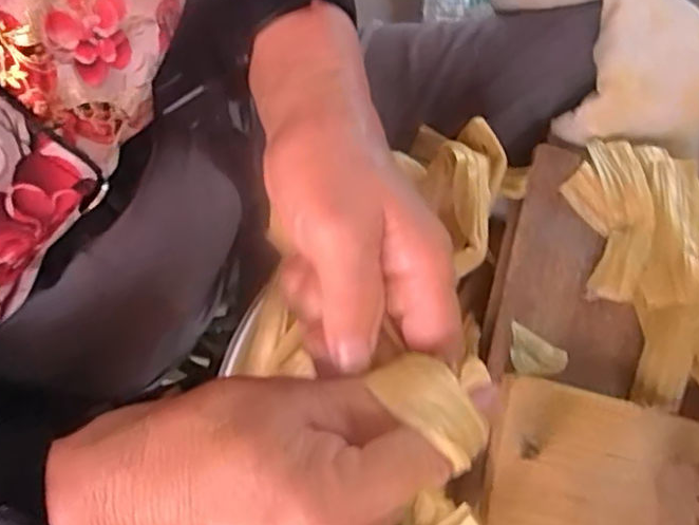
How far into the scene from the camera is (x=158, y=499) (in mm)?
229

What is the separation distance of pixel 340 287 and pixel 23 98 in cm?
12.2

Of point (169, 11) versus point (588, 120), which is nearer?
point (169, 11)

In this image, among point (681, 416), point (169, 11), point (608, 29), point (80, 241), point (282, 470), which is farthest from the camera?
point (608, 29)

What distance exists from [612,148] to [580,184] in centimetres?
3.2

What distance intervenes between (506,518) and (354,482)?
0.142 meters

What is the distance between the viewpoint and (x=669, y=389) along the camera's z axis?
0.344 metres

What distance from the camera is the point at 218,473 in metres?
0.223

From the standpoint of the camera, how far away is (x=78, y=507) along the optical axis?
0.758 ft

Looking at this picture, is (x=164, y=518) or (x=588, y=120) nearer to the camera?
(x=164, y=518)

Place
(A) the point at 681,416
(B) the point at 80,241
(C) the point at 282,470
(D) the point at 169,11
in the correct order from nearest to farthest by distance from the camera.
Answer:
(C) the point at 282,470
(D) the point at 169,11
(B) the point at 80,241
(A) the point at 681,416

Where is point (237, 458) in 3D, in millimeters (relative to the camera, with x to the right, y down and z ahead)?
(-36, 63, 222)

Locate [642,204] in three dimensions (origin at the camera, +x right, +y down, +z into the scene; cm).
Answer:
(16.9, -3.4, 36.2)

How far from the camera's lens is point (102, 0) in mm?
227

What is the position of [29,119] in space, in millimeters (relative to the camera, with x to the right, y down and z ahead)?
(-106, -49, 223)

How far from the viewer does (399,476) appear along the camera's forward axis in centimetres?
21.6

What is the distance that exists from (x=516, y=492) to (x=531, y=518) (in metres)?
0.013

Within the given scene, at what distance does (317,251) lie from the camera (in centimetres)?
23.5

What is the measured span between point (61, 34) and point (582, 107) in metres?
0.283

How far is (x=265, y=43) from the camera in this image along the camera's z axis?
267mm

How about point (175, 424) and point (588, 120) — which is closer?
point (175, 424)

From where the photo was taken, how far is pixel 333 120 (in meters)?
0.240

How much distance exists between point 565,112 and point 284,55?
20.7 centimetres
